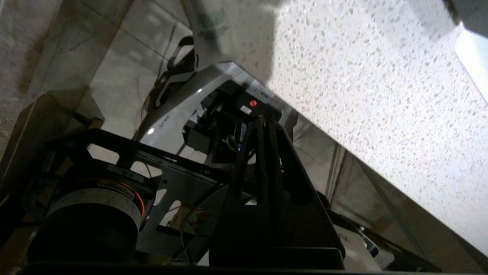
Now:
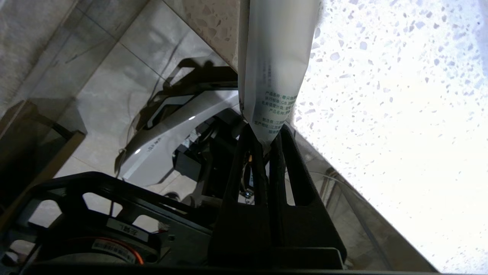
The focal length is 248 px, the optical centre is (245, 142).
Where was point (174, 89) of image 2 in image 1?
[177, 68]
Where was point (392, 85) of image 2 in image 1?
[317, 21]
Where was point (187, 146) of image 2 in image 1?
[195, 121]
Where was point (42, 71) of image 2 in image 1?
[49, 59]
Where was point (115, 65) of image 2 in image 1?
[120, 51]
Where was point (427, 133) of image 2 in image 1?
[363, 63]
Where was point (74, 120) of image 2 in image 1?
[91, 107]
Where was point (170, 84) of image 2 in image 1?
[174, 64]
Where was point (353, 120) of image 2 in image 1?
[290, 57]
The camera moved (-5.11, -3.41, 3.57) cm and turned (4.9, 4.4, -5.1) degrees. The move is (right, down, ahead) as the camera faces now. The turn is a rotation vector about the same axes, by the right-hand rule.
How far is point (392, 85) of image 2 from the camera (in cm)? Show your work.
In image 1: (317, 21)
Lens distortion: small
Without the rotation = (317, 21) rotated by (-4.9, -4.4, 5.1) degrees = (304, 54)
Parallax in x = 304 - 392 = -88 px
Pixels from centre = 304 - 245 = 59 px
Depth = (focal length × move right - pixels from centre × move ahead) / parallax = (248 × (-5.11) - 59 × 3.57) / (-88) = (-1267.28 - 210.63) / (-88) = -1477.91 / (-88) = 16.8 cm
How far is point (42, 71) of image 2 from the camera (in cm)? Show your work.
In image 1: (49, 59)
Lens distortion: small
Without the rotation = (49, 59) rotated by (-4.9, -4.4, 5.1) degrees = (30, 59)
Parallax in x = 30 - 42 = -12 px
Pixels from centre = 30 - 245 = -215 px
Depth = (focal length × move right - pixels from centre × move ahead) / parallax = (248 × (-5.11) - (-215) × 3.57) / (-12) = (-1267.28 - (-767.55)) / (-12) = -499.73 / (-12) = 41.6 cm
